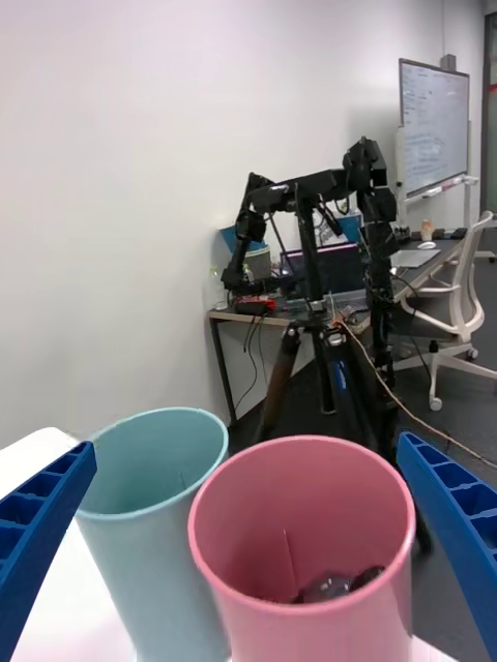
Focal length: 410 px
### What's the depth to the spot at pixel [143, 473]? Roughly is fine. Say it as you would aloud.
Forty-eight centimetres.

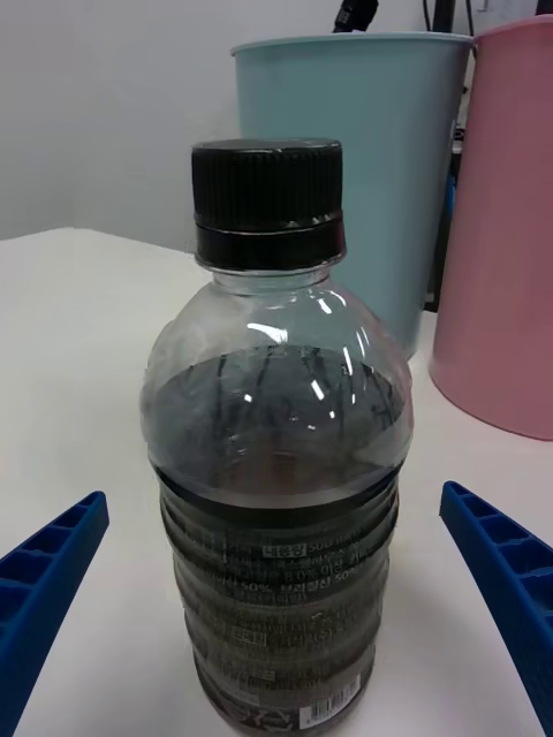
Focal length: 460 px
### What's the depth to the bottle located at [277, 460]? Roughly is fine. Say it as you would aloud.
Nine centimetres.

